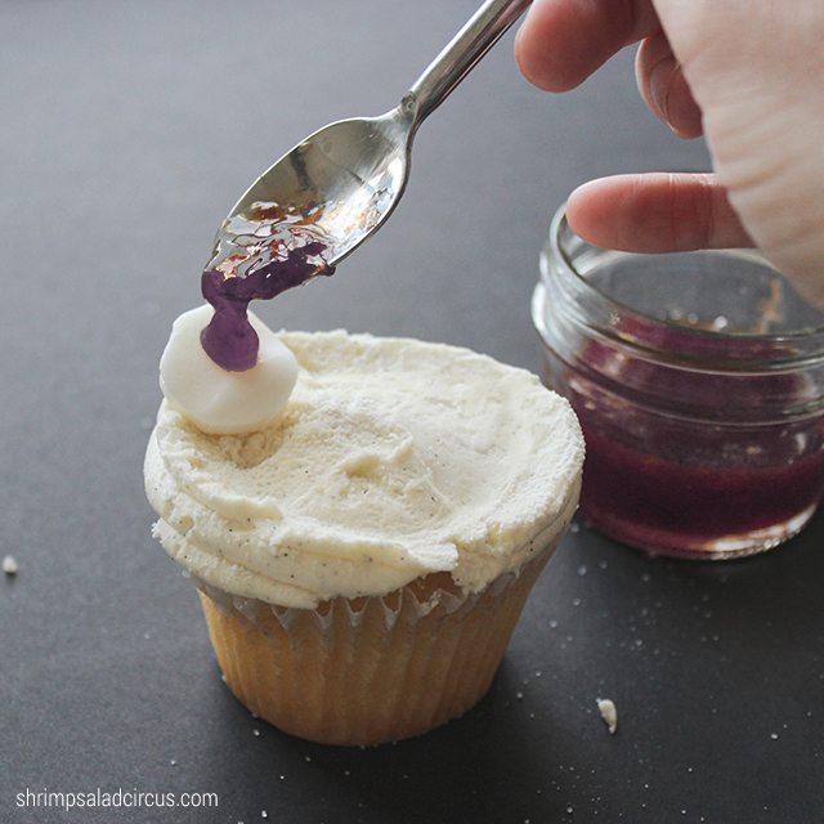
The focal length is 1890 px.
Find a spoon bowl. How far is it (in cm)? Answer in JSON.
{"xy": [341, 178], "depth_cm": 31.5}
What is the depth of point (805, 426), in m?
0.36
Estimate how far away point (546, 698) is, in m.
0.34
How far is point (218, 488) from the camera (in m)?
0.30
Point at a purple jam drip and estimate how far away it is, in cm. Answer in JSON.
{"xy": [245, 290], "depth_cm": 30.8}
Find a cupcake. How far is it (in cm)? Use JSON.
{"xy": [358, 519], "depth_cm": 30.4}
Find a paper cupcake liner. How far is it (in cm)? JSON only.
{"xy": [368, 655], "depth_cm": 31.6}
